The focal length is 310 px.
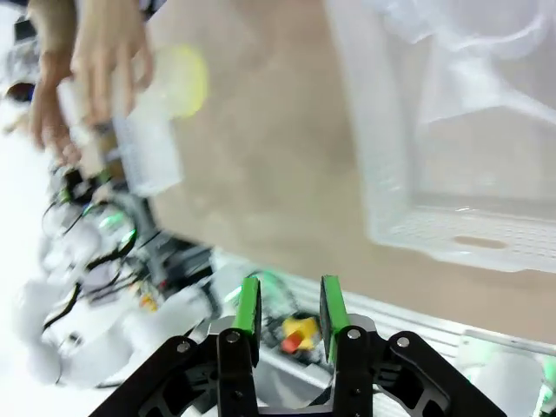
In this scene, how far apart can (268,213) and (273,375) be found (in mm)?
653

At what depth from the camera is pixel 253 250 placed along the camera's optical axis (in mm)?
617

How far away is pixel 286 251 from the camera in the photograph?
0.541 metres

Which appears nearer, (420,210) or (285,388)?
(420,210)

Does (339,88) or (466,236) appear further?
(339,88)

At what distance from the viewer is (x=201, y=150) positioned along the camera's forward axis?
63.3cm

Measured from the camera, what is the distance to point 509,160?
0.799ft

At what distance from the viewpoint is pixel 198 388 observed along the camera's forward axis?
0.098 m

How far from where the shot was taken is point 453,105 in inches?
10.60

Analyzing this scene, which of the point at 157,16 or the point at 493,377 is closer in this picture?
the point at 493,377

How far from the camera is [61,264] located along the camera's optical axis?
0.669 meters

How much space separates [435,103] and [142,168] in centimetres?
78.1

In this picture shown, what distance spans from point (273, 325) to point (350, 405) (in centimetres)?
86.6

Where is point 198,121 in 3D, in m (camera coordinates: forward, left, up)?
(0.607, 0.166, 0.188)

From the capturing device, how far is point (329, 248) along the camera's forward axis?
46.1 cm

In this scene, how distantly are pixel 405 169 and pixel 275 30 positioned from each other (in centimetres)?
26.3

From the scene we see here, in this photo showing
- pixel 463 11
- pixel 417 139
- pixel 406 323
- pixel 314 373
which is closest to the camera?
pixel 463 11

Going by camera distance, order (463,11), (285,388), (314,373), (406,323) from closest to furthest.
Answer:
(463,11) < (406,323) < (314,373) < (285,388)

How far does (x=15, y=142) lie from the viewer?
2.843m

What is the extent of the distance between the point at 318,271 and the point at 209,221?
318 millimetres

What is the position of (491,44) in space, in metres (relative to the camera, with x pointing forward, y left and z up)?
(0.217, -0.199, 0.159)

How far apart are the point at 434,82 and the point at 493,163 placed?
0.101m

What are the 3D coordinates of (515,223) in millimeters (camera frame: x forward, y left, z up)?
(255, -238, -10)
